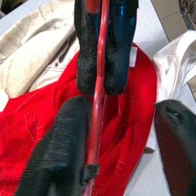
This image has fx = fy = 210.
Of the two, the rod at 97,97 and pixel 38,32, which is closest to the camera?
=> The rod at 97,97 is closest.
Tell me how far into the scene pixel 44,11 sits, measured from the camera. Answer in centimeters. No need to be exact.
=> Somewhere near 52 centimetres.
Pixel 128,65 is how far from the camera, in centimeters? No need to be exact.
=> Pixel 128,65 sits about 11 centimetres away.
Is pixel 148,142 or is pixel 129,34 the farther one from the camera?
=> Pixel 148,142 is farther.
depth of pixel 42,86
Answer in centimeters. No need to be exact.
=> About 42 centimetres from the camera.
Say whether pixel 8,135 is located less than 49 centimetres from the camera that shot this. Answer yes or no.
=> Yes
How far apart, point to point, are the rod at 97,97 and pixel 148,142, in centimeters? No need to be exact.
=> approx 19 centimetres
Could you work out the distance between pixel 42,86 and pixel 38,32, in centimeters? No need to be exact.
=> Straight line: 16 centimetres.
